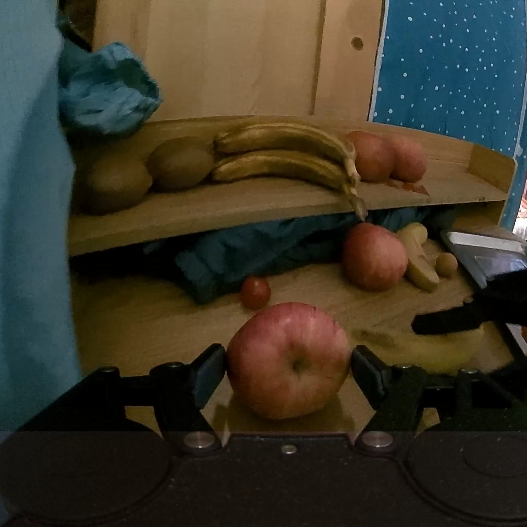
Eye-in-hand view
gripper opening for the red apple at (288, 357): 0.059 m.
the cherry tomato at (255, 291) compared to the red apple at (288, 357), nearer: The red apple.
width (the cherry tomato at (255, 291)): 0.024 m.
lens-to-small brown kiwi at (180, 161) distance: 0.247 m.
